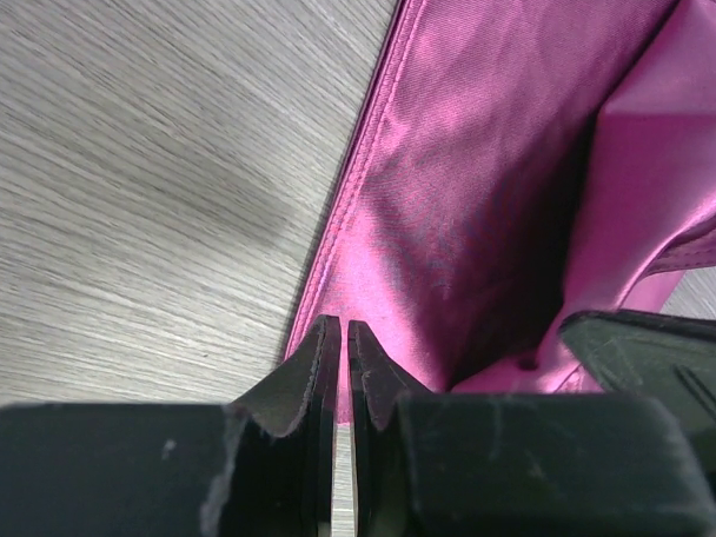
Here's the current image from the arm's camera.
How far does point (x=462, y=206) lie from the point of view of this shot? Around 7.9 inches.
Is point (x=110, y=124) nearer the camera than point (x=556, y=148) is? yes
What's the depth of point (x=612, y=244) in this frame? Roughly 7.6 inches.
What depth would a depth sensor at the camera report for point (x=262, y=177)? About 6.1 inches.
